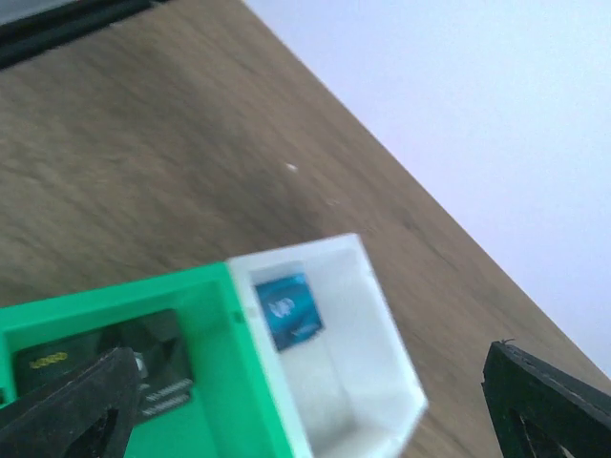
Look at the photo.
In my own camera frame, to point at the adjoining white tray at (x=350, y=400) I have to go down.
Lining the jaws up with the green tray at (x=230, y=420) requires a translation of 50 millimeters to the left and 132 millimeters down.
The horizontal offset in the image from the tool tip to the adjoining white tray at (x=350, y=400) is 35 millimeters to the right.
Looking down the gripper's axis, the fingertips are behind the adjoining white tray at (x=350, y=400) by 162 millimeters.
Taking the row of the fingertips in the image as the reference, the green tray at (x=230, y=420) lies below it.
